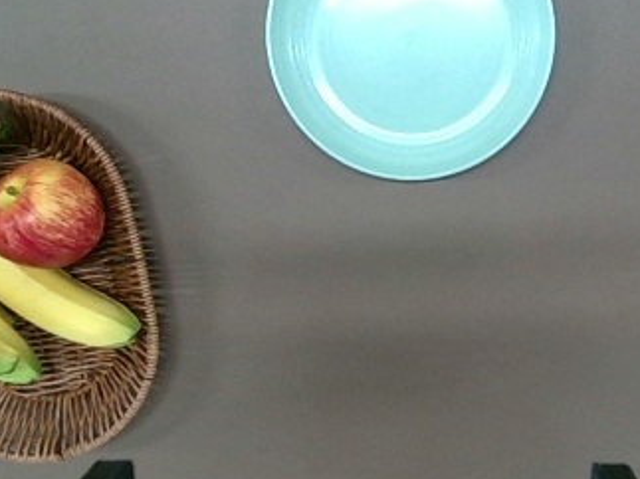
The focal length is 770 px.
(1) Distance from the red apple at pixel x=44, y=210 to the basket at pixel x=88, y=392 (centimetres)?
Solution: 16.1 centimetres
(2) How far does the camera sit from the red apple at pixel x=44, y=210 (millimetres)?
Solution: 500 millimetres
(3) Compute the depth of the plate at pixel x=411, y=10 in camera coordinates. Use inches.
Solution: 21.2 inches
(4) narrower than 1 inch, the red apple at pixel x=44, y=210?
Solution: No
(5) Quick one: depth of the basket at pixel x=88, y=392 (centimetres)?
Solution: 57.9 centimetres
